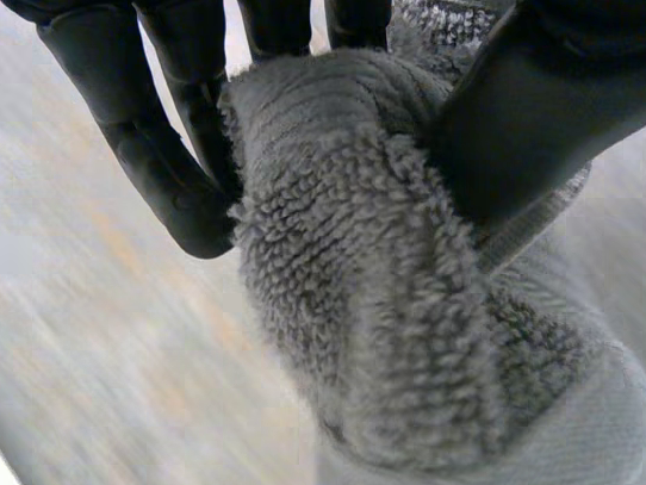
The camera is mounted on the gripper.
At what distance from the camera does pixel (641, 255) appear? Tell me briefly. -> 57.3 cm, roughly.
So how far away from us is pixel (17, 305) in this picture? Answer in a sentence. -> It's roughly 53.1 cm from the lens.
distance camera pixel (292, 460)
Tell me briefly. -> About 51.7 cm from the camera.
What's the distance between pixel (103, 142) and pixel (55, 484)? Tell me briefly. -> 38.8 cm or so.
